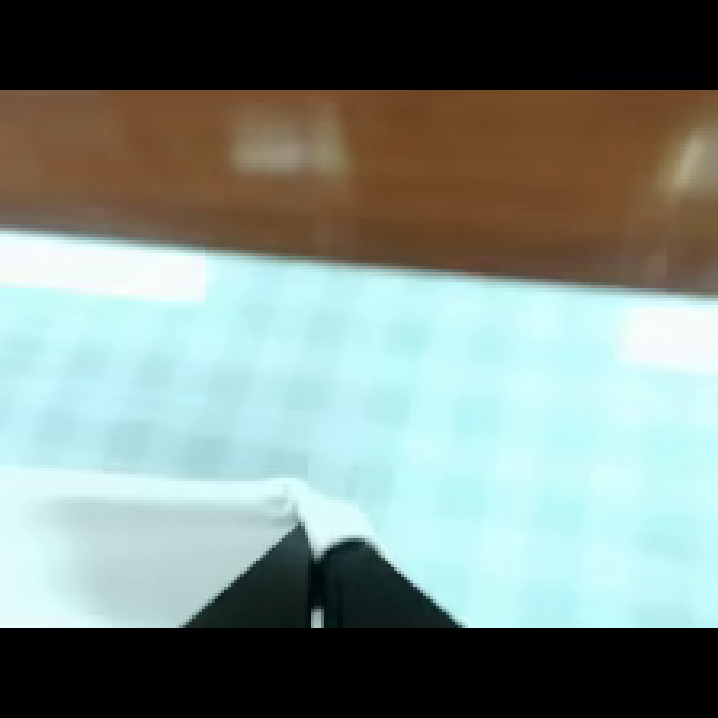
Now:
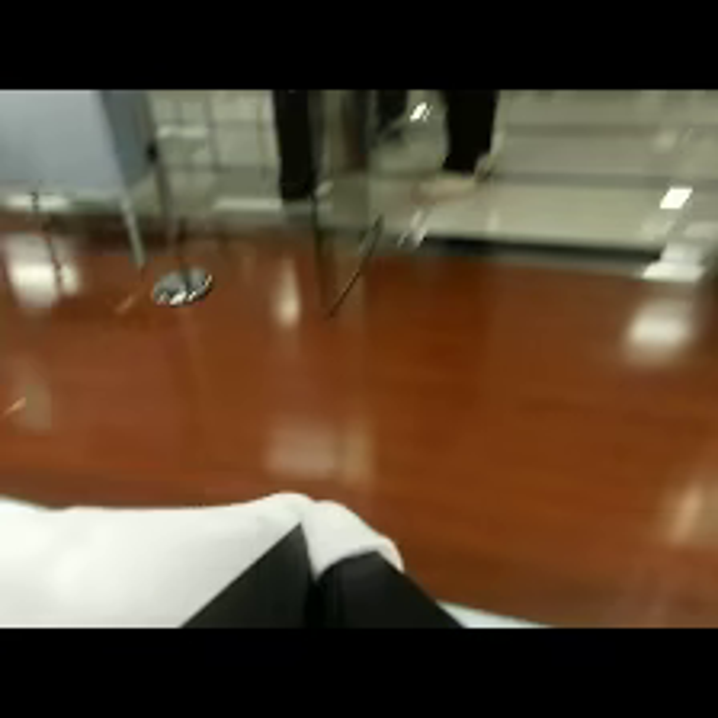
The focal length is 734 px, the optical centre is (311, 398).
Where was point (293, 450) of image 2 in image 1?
[253, 140]
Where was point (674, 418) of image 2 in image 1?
out of view
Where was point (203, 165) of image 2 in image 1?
out of view
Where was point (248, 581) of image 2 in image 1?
on the gripper
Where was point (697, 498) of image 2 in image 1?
out of view
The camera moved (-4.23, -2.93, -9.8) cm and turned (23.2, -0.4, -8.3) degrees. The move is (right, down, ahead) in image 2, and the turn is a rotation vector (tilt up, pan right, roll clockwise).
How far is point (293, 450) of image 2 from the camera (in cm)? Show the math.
Same point in image 1: (253, 140)
Lens distortion: small
With the camera's turn undone = (253, 140) rotated by (-23.2, 0.4, 8.3) degrees = (276, 441)
Disparity in x = 276 - 293 = -17 px
Pixels from centre = 276 - 311 = -35 px
Depth = (focal length * move right - pixels from centre * move ahead) / disparity = (734 * (-4.23) - (-35) * (-9.8)) / (-17) = (-3104.82 - 343) / (-17) = -3447.82 / (-17) = 202.8 cm
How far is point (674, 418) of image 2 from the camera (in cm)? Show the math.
Same point in image 1: out of view, so can't triangulate
Depth by eye ~ 200.9 cm
